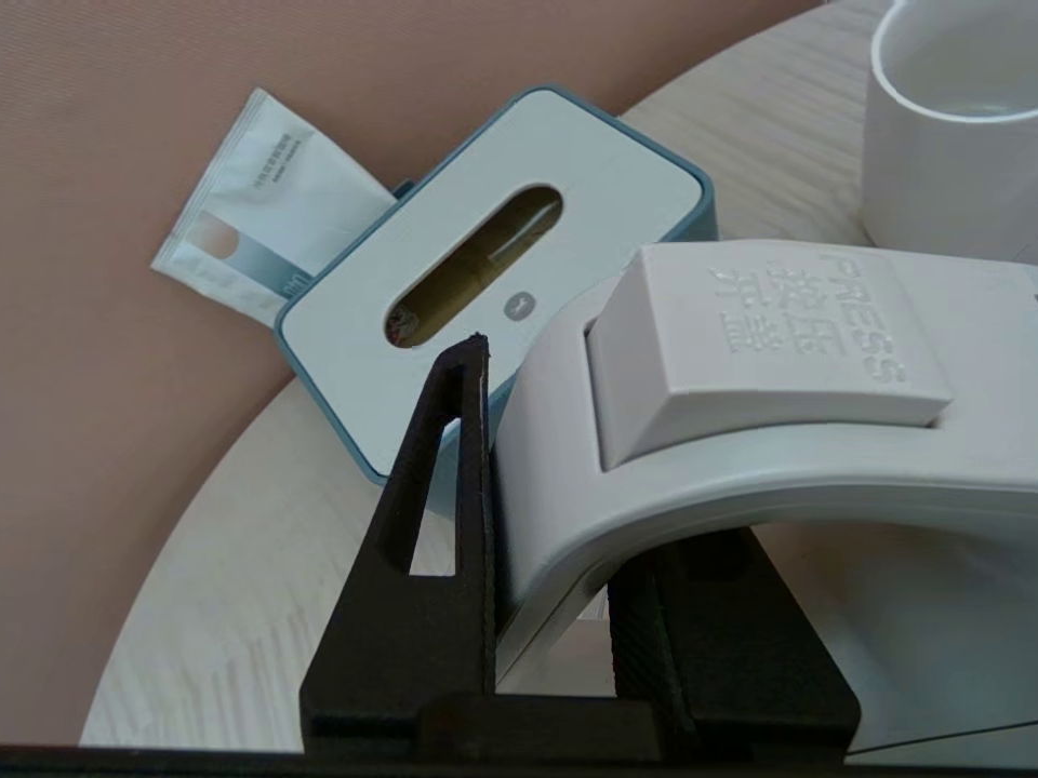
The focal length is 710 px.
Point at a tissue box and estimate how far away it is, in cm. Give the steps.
Position in the image: (481, 270)
Edge pixels: (327, 417), (647, 138)
Span in pixels = √((647 − 327)² + (417 − 138)²) = 425 px
Physical span ≈ 17.5 cm
Depth = focal length × physical span ÷ span in pixels = 710 × 17.5 ÷ 425 = 29.2 cm
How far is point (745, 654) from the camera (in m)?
0.08
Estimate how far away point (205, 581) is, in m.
0.40
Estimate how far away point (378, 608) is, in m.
0.08
